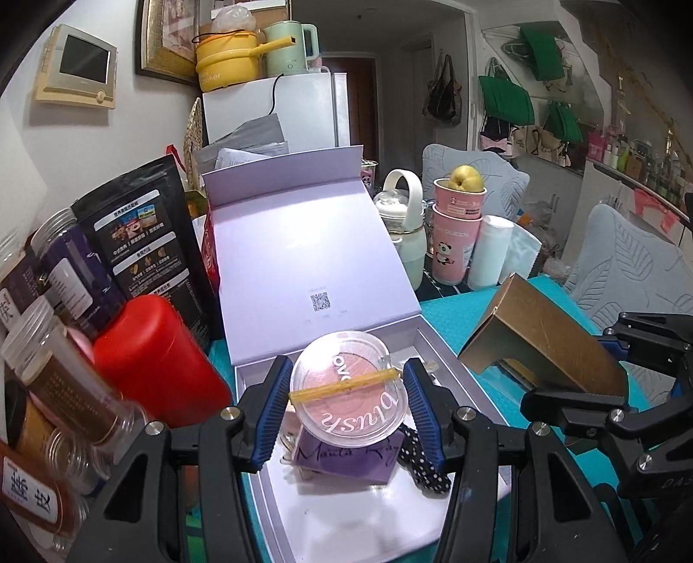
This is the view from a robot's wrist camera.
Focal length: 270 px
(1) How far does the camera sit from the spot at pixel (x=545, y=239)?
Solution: around 1510 millimetres
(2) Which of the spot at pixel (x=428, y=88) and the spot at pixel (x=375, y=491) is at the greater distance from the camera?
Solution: the spot at pixel (x=428, y=88)
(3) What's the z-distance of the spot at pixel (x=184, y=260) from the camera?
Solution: around 272 millimetres
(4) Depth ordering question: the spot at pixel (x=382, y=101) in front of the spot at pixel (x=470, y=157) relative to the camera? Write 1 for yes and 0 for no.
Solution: 0
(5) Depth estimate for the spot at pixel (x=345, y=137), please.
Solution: around 854 millimetres
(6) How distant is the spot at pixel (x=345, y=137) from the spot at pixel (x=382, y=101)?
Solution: around 2939 millimetres
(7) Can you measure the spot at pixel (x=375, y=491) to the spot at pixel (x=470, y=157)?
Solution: around 844 millimetres
